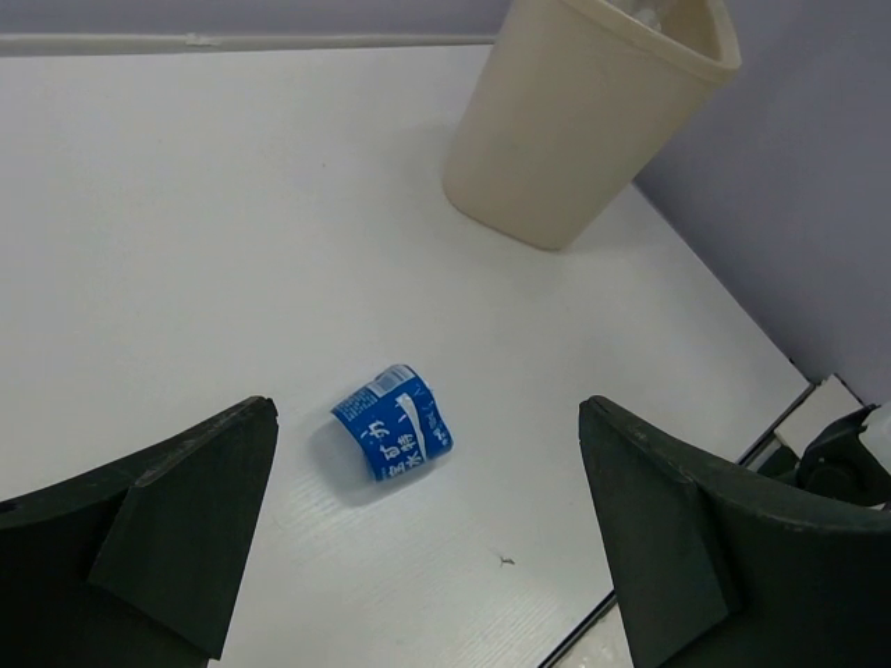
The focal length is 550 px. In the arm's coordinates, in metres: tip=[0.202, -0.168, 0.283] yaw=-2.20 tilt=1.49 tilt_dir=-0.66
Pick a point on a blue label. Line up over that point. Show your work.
Blue label: pixel (394, 418)
Where the gripper would land: (292, 585)
Offset right in the picture ~ 0.050 m
Offset up in the picture ~ 0.107 m
Picture right, in the arm's axes = (cos(yaw), sin(yaw)) = (cos(-2.20), sin(-2.20)) = (-0.589, -0.808)
Picture up, in the arm's axes = (-sin(yaw), cos(yaw)) = (0.808, -0.589)
Move = offset right * picture right + offset up * picture up = 0.050 * (-0.589, -0.808) + 0.107 * (0.808, -0.589) = (0.057, -0.103) m
Goal = tip + move = (0.202, -0.168) + (0.057, -0.103) = (0.259, -0.271) m
Distance to move = sqrt(0.057**2 + (-0.103)**2) = 0.118 m
Lined up to begin with (within 0.02 m)? 0.118 >= 0.02, so no
